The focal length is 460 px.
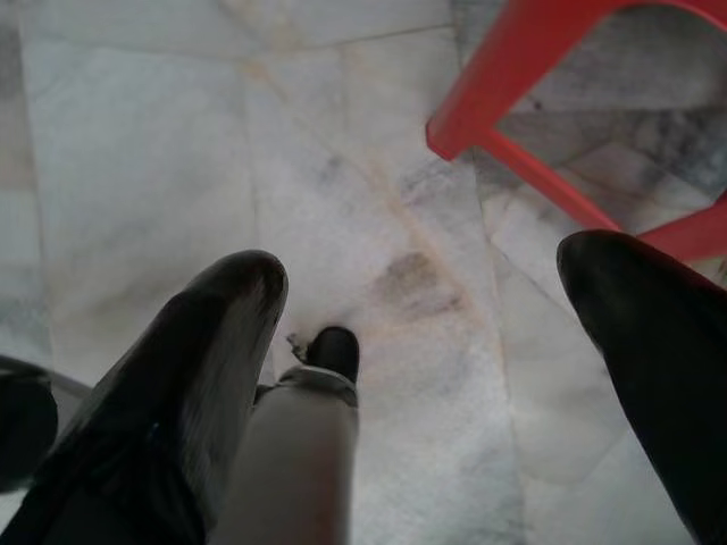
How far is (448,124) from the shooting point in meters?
0.560

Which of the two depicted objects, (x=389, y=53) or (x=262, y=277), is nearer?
(x=262, y=277)

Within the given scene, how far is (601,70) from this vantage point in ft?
2.137

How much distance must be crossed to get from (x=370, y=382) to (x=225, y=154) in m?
0.385

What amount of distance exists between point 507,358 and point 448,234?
193mm

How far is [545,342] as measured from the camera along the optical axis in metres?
0.641

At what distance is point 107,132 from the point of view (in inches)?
26.00

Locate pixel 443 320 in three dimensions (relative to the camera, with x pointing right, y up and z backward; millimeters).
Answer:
(113, -70, -645)

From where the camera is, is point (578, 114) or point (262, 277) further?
point (578, 114)

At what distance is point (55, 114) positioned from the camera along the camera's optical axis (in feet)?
2.185

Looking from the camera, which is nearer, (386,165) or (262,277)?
(262,277)

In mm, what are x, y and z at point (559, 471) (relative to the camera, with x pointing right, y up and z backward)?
(274, -280, -636)

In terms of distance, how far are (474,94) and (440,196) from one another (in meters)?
0.192

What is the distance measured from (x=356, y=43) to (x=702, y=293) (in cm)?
67.6

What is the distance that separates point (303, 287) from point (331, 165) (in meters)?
0.179

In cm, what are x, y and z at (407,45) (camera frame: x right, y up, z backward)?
(6.4, 32.5, -65.4)

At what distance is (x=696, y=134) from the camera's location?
0.649m

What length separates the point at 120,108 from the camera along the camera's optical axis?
66.1 centimetres

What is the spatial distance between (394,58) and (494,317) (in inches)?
15.64

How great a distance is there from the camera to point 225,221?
25.70 inches

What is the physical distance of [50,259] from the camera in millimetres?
658
